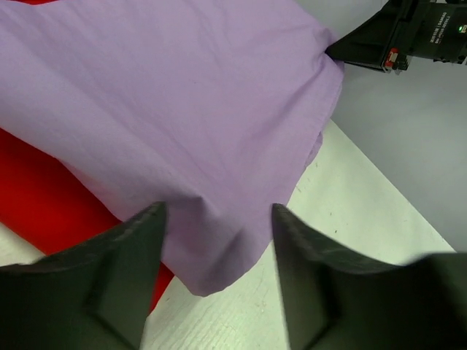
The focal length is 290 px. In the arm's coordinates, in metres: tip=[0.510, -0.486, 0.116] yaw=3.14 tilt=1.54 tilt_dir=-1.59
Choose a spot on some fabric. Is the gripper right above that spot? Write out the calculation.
Fabric: pixel (193, 105)
Going straight down, the gripper lands at: (201, 224)
Error right in the picture ≈ -0.008 m
Error up in the picture ≈ 0.117 m
Picture right, in the arm's axes = (cos(yaw), sin(yaw)) = (cos(3.14), sin(3.14)) = (-1.000, 0.002)
Picture up, in the arm's axes = (-sin(yaw), cos(yaw)) = (-0.002, -1.000)
Move = error right × picture right + error up × picture up = -0.008 × (-1.000, 0.002) + 0.117 × (-0.002, -1.000) = (0.008, -0.117) m
New position = tip + move = (0.510, -0.486) + (0.008, -0.117) = (0.518, -0.603) m
Distance to move = √(0.008² + (-0.117)²) = 0.117 m
Lined up (within 0.02 m)? 0.117 ≥ 0.02, so no
